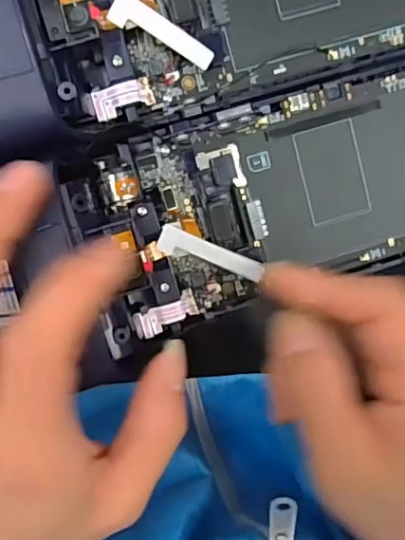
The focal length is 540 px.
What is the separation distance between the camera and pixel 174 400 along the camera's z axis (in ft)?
0.620

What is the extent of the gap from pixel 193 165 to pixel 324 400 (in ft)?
0.330

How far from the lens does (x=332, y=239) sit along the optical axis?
9.10 inches

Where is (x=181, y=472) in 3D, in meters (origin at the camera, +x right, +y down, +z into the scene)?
(-0.010, 0.094, 0.254)

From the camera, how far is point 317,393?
190 millimetres

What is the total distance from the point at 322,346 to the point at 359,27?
0.129 m

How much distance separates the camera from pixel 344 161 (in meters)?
0.228

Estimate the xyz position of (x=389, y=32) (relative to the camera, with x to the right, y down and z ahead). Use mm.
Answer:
(75, -96, 224)

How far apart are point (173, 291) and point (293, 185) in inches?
2.67

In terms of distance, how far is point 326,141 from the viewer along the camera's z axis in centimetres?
22.5

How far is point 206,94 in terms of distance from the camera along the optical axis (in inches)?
8.39

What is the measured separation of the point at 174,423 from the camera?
0.612ft

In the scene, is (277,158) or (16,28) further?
(277,158)

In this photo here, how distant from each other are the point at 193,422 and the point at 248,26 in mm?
242

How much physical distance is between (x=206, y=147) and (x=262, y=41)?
47mm

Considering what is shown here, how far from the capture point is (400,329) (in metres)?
0.184

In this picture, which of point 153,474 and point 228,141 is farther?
point 228,141

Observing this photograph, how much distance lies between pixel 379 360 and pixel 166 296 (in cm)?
7.7

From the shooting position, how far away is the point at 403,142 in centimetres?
23.2

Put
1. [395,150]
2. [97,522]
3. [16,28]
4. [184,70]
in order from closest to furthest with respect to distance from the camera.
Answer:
[16,28], [97,522], [184,70], [395,150]

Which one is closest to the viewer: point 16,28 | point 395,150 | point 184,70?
point 16,28

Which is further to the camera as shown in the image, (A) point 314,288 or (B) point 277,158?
(B) point 277,158

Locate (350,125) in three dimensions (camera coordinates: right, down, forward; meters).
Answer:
(0.060, -0.059, 0.226)
